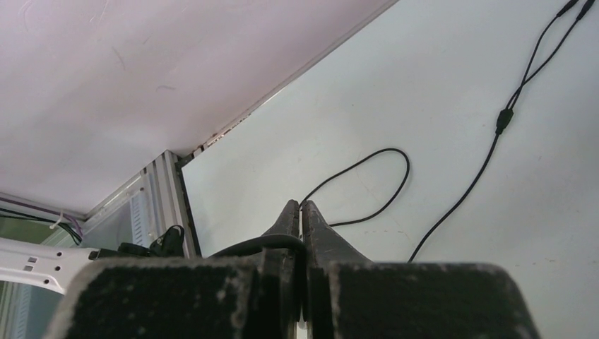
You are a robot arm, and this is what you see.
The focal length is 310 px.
how much farther is the spot at <410, 248> compared to the spot at <241, 256>
Use cm. Roughly is fine. Answer in JSON. -> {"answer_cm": 30}
The spot at <526, 263> or the spot at <153, 27>: which one is nearer the camera? Answer in JSON. -> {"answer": "spot at <526, 263>"}
The spot at <548, 90> and the spot at <5, 159>: which of them is farther from the lens? Answer in JSON. -> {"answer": "spot at <5, 159>"}
